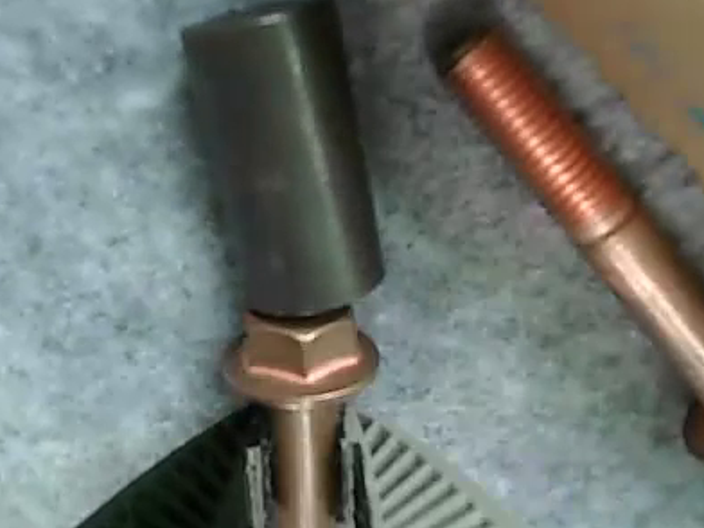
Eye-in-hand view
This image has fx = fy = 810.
> Looking at this photo, what's the depth of point <403, 462>? No need to be exact.
approx. 10cm
> Determine the distance from point <291, 92> to point <180, 293>. No need to be exact.
approx. 3cm
> what depth is point <137, 33> at
No need to be exact.
approx. 10cm
> Estimate the distance from the camera to point <261, 519>. No need to be exact.
approx. 11cm
> What's the as-the-crow-flies distance from point <137, 33> to point <261, 519>? No need to be exact.
approx. 7cm
> How far is point <291, 92> from me, looking through this camera? No need to be exact.
approx. 9cm
> what is distance of point <96, 284> to the camera
No need to be exact.
approx. 11cm
